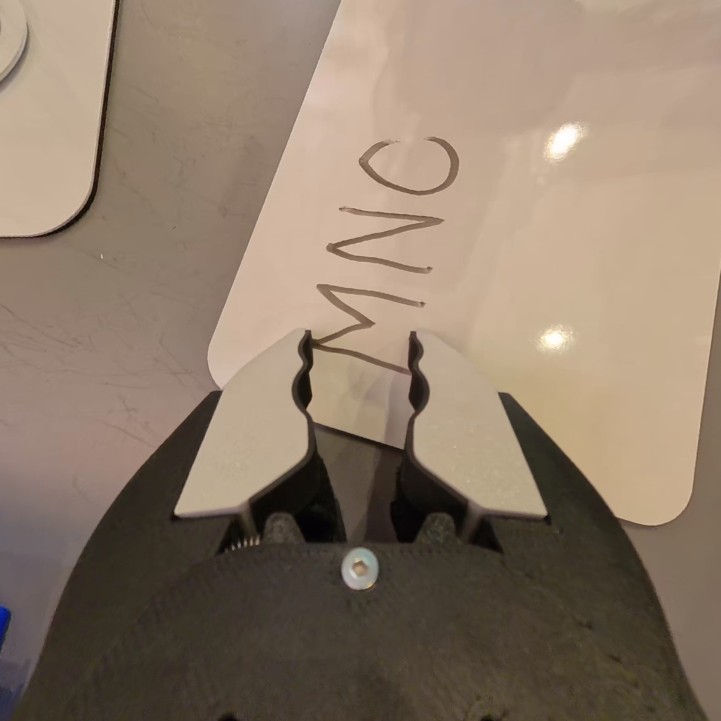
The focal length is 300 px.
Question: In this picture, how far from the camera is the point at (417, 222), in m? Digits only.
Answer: 0.155

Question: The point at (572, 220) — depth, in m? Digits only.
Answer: 0.155

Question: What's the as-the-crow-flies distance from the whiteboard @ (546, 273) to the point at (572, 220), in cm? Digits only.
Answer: 3.2

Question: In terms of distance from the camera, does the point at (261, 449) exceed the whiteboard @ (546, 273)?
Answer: No

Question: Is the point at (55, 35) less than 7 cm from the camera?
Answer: No

